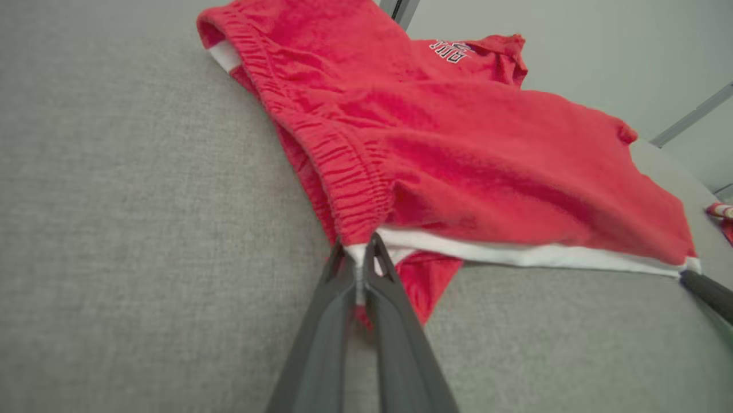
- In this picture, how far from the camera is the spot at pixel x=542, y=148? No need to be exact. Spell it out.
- Eighteen centimetres
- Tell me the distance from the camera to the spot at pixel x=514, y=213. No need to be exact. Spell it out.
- Fifteen centimetres
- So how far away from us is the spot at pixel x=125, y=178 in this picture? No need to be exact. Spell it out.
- Eleven centimetres
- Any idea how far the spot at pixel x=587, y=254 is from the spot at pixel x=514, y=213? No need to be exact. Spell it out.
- Eight centimetres
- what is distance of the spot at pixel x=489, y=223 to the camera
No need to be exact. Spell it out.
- Fourteen centimetres
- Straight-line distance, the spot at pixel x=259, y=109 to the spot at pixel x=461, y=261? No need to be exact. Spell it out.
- Fourteen centimetres
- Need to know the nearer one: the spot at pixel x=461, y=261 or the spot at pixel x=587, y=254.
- The spot at pixel x=461, y=261
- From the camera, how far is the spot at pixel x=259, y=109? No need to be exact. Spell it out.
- Sixteen centimetres
